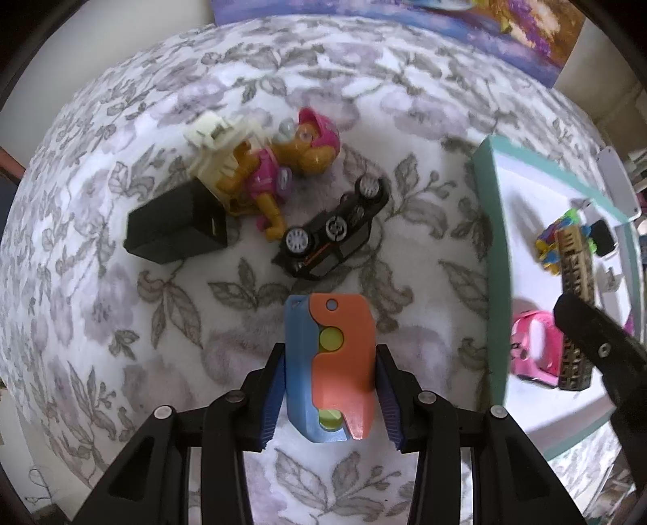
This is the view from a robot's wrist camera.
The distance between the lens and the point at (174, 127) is 16 centimetres.
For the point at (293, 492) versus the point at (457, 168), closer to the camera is the point at (293, 492).
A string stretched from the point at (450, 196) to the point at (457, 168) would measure 3 centimetres.
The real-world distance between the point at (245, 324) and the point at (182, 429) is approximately 8 centimetres.
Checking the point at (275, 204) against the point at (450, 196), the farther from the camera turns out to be the point at (450, 196).
